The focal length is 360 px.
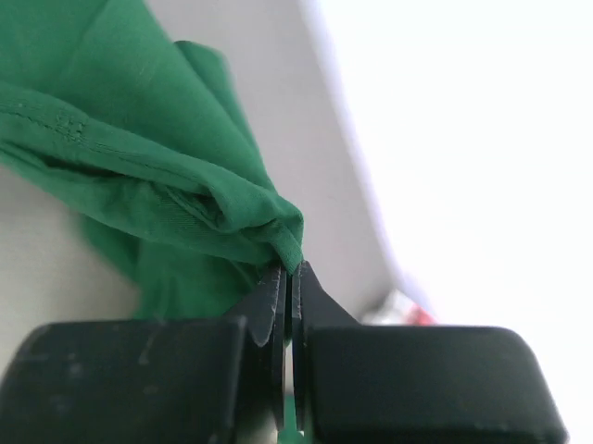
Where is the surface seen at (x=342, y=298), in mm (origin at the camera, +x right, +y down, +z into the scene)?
(60, 104, 493)

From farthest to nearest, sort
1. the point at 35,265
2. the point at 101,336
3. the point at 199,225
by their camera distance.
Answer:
the point at 35,265 > the point at 199,225 > the point at 101,336

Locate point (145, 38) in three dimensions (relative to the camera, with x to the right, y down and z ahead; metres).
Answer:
(-0.102, -0.123, 0.241)

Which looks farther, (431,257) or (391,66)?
(431,257)

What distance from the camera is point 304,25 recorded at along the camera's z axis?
0.44 metres

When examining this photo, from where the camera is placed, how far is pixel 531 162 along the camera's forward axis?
368 millimetres

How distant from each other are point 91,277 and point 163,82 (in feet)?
0.52

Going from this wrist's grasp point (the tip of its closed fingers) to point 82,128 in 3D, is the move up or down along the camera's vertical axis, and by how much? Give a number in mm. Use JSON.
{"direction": "up", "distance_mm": 56}

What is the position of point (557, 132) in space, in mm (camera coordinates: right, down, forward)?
(246, -85, 341)

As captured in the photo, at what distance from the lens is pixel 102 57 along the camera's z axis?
0.23 meters

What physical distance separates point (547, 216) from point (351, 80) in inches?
10.73

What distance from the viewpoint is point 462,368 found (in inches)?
1.25

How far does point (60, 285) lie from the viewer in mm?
265

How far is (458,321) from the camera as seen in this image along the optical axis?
540mm

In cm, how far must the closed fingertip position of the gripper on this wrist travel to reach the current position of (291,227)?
2.0

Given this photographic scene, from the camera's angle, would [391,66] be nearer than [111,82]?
No

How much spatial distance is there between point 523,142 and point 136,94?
0.36 m

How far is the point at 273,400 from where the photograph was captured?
0.06m

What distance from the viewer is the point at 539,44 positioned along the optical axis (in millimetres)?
317

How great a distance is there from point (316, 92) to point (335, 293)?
0.861 ft

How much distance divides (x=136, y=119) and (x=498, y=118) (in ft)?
1.12

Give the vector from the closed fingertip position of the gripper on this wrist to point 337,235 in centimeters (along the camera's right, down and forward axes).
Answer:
(5.6, 0.0, 33.6)

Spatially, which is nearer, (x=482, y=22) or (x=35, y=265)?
(x=35, y=265)

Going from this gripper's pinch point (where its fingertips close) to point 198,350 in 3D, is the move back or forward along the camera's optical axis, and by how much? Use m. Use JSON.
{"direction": "back", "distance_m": 0.117}

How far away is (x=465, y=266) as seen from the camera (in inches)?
19.08

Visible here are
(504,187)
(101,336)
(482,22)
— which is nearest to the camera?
(101,336)

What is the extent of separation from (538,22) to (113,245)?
40.0 cm
